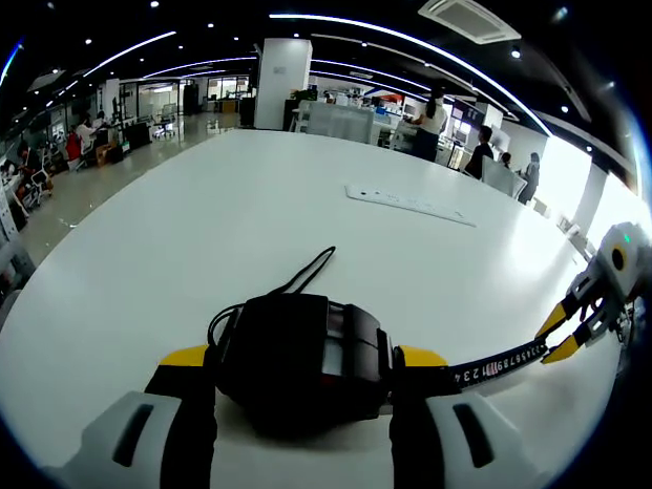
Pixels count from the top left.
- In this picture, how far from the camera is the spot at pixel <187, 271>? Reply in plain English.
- Roughly 185 mm from the viewpoint.
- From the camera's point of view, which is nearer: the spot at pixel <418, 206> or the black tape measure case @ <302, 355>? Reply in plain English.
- Closer: the black tape measure case @ <302, 355>
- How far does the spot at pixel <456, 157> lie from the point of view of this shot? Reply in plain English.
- 3056 mm.
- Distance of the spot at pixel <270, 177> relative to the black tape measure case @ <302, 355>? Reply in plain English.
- I get 374 mm.
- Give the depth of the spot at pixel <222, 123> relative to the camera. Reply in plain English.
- Somewhere near 4192 mm.
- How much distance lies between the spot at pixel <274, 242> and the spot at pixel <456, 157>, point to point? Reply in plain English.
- Just about 3885 mm.
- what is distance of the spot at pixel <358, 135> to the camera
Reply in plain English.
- Around 1401 mm.
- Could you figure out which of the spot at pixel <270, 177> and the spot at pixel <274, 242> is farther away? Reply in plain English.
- The spot at pixel <270, 177> lies farther out.
